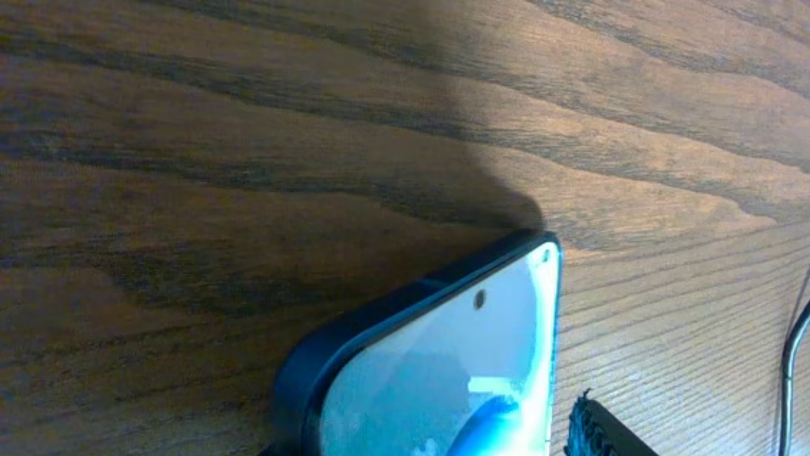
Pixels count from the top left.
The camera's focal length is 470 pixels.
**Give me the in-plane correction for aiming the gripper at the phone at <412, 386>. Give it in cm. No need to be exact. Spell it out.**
left: one centimetre, up: two centimetres

